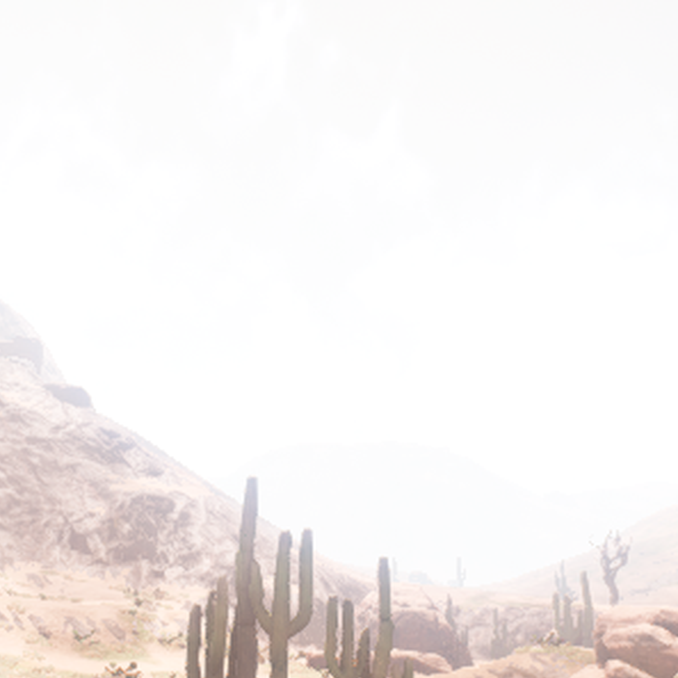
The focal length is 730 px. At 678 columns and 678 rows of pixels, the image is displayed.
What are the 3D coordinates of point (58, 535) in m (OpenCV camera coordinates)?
(-17.49, 12.06, 43.54)

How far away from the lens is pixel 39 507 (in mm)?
44725

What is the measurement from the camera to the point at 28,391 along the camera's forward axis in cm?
6055

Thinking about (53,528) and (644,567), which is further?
(644,567)

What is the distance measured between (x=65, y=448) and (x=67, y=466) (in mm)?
2372

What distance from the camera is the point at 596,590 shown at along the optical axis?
3027 inches

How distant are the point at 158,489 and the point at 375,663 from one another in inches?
1536

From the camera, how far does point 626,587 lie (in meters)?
76.0

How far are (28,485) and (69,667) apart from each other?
1010 inches

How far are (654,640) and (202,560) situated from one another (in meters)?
29.6

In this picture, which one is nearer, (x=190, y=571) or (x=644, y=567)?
(x=190, y=571)

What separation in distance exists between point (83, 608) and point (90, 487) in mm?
21078

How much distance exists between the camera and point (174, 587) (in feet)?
143

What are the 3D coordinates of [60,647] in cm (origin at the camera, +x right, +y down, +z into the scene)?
(-1005, 1093, 2545)

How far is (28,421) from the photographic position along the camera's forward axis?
5312 centimetres

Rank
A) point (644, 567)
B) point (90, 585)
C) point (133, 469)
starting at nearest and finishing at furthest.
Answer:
point (90, 585) < point (133, 469) < point (644, 567)

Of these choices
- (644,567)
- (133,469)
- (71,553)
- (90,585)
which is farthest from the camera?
(644,567)

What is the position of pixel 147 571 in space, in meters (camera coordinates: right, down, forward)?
(-11.98, 14.12, 44.09)

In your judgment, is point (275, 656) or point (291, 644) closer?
point (275, 656)

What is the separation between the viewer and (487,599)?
6673 centimetres

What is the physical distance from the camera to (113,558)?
43.9 m

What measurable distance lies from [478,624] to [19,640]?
147 feet

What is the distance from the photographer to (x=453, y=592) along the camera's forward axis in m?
68.5
